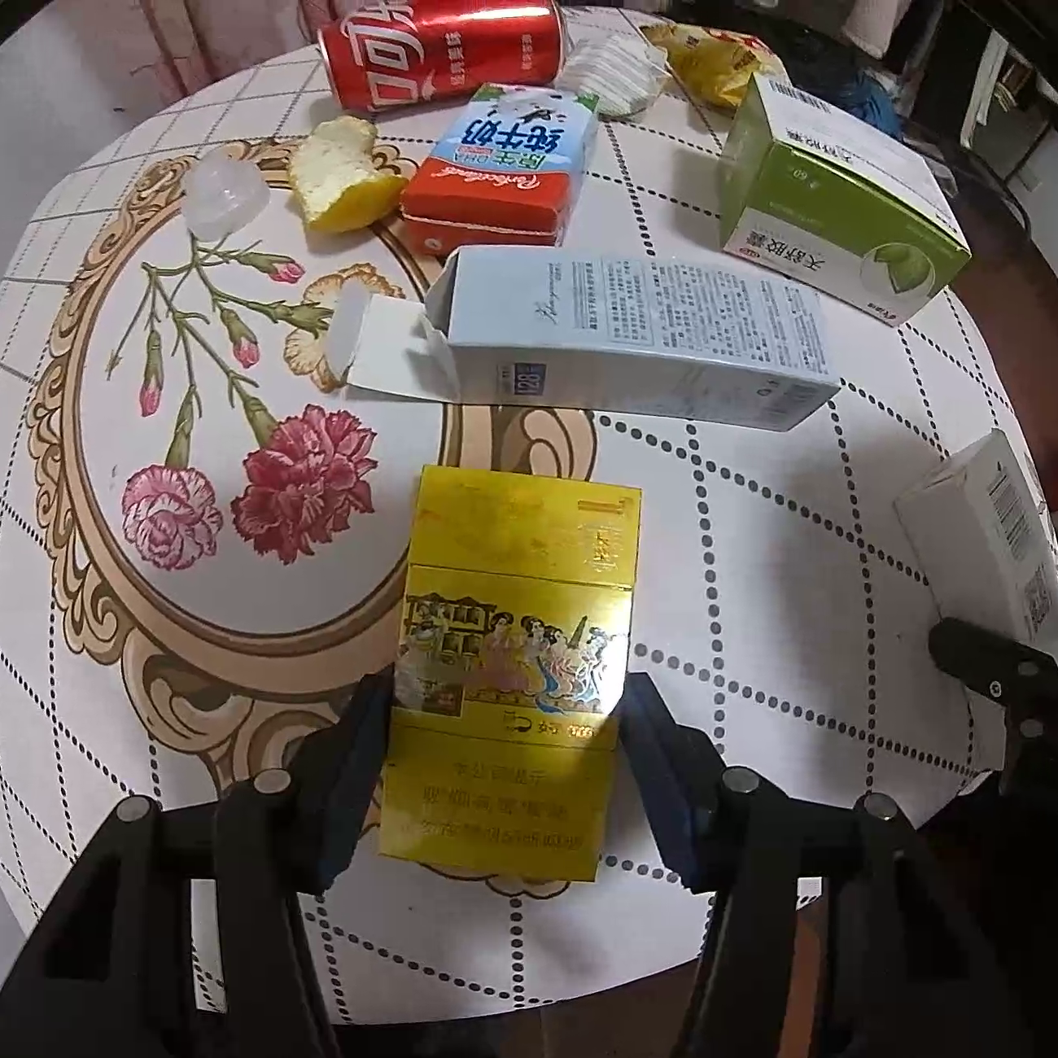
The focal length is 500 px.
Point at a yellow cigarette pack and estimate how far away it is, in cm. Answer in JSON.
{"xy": [513, 660], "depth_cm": 9.9}
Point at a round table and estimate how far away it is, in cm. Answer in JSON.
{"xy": [784, 570], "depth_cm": 12.2}
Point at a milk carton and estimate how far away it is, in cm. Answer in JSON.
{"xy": [500, 166], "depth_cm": 11.8}
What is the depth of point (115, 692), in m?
0.120
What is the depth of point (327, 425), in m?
0.135
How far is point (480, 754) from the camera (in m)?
0.098
